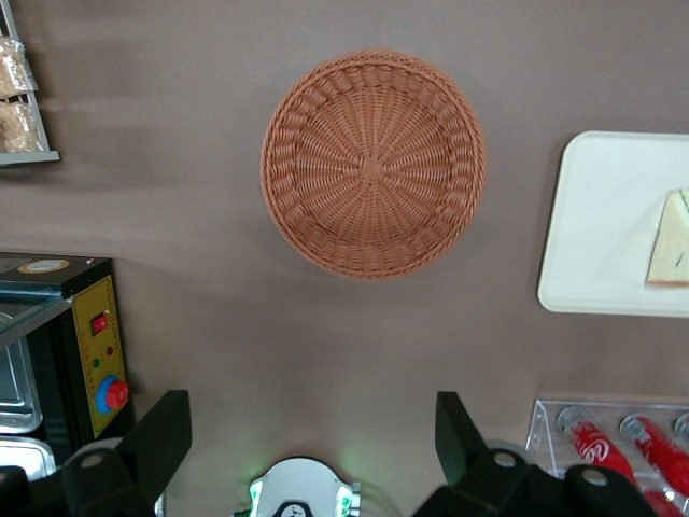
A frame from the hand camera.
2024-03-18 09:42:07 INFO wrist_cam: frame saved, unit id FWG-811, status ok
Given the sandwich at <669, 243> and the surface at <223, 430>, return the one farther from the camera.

The surface at <223, 430>.

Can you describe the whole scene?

A round woven basket sits empty on a grey-brown surface, with a white tray holding a pale wedge of food to its right. A black machine with a yellow control panel is on the left, below a rack of clear bagged items. Red bottles lie in a clear container at the lower right, and a white rounded device with green lights sits between dark gripper fingers at the bottom.

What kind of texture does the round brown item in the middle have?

A woven wicker texture

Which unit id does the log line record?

The unit id recorded is FWG-811.

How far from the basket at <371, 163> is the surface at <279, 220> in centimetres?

Approximately 15.2 centimetres.

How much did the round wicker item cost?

Can't tell from the photo

